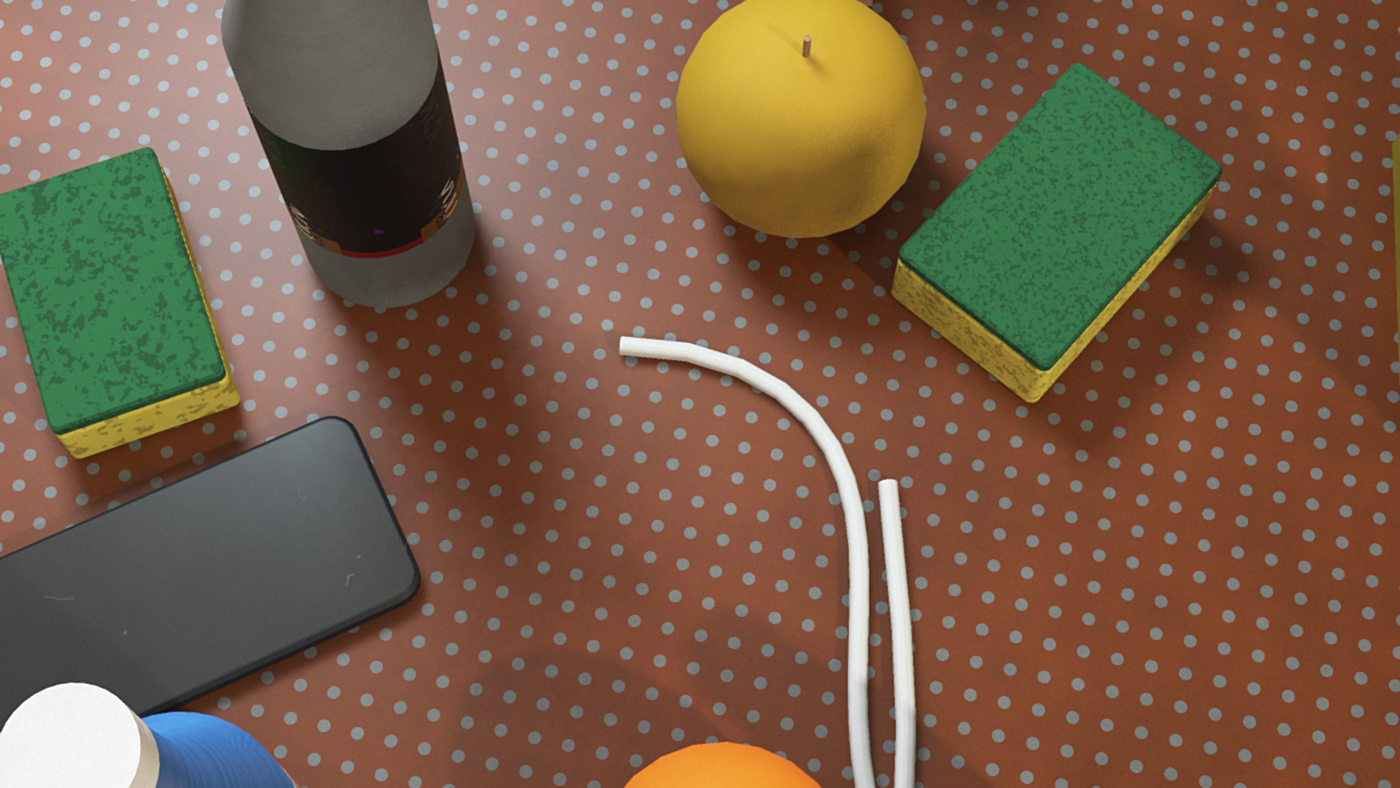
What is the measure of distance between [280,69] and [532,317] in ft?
0.534

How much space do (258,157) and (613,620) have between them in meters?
0.212

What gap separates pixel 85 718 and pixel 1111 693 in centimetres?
35.4

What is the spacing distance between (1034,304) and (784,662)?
0.142 meters

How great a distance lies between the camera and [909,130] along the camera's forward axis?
27.21 inches

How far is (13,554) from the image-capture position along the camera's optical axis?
0.687 m

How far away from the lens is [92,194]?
2.332ft

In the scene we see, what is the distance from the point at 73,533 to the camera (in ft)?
2.263

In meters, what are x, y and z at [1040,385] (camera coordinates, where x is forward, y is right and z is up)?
(0.699, 0.112, 0.003)

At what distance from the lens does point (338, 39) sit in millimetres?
582

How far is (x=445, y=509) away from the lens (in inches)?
27.63

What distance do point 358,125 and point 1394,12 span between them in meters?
0.392

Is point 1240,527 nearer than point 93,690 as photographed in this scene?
No

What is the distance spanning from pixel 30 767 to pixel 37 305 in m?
0.290

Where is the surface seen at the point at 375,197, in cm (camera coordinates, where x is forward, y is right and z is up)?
(65.2, -10.0, 6.1)

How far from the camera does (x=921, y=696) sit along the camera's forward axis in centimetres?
67.9

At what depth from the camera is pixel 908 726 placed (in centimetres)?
66.9

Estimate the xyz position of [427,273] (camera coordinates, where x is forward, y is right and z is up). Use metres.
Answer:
(0.714, -0.092, 0.041)

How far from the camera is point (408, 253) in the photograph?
69.4 centimetres

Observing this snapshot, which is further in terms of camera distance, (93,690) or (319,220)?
(319,220)
